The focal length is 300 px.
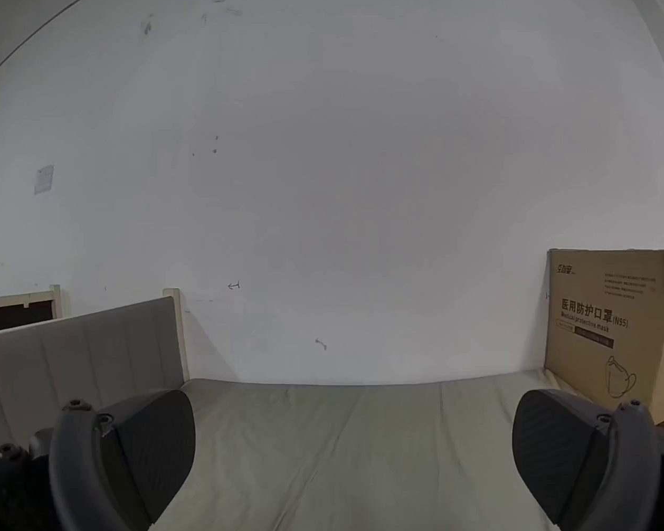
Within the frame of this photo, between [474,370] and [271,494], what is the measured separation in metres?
0.88

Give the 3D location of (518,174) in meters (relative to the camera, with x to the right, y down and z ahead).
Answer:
(0.734, -0.356, 0.998)

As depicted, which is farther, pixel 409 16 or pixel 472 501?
pixel 409 16

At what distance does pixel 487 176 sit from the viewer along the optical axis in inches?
39.92

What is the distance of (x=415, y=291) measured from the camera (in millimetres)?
1064

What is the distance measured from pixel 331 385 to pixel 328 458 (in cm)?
45.7

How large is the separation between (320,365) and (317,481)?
560 millimetres

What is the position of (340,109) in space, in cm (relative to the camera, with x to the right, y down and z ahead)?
(2.7, -60.4, 106.1)

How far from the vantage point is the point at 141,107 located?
3.720ft

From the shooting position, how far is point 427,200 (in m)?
1.04

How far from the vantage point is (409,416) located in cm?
81.9

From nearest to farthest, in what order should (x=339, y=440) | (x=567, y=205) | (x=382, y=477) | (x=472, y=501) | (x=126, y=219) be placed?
(x=472, y=501), (x=382, y=477), (x=339, y=440), (x=567, y=205), (x=126, y=219)

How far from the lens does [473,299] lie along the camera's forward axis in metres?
1.04

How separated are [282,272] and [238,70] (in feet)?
2.95

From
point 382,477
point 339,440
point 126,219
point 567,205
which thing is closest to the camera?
point 382,477

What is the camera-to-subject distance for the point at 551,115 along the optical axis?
955mm

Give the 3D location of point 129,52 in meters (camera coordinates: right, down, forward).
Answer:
(-1.148, -1.148, 1.129)

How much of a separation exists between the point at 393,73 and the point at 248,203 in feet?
2.57

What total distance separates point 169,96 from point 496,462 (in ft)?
5.86

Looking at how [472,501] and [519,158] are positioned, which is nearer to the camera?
[472,501]

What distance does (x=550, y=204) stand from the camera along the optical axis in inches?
38.88

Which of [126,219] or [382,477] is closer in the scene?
[382,477]

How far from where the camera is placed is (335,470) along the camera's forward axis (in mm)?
592
